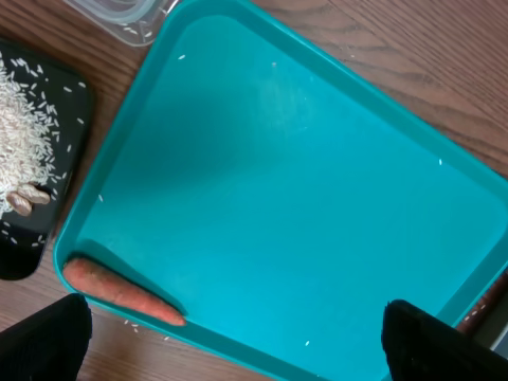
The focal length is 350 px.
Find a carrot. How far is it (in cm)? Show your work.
Position in the image: (94, 280)
Edge pixels: (64, 265), (184, 325)
Size in the image = √((184 - 64)² + (325 - 265)²) = 134 px
Physical size ≈ 12.9 cm
Distance from the camera = focal length × physical size / size in the image = 350 × 12.9 / 134 = 33.7 cm
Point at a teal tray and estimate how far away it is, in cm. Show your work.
Position in the image: (294, 211)
Edge pixels: (202, 346), (375, 87)
Size in the image = √((375 - 202)² + (346 - 87)²) = 311 px
Physical size ≈ 30.0 cm
Distance from the camera = focal length × physical size / size in the image = 350 × 30.0 / 311 = 33.8 cm
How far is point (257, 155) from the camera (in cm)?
31.2
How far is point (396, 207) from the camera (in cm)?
34.1
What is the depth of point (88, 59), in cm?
27.8
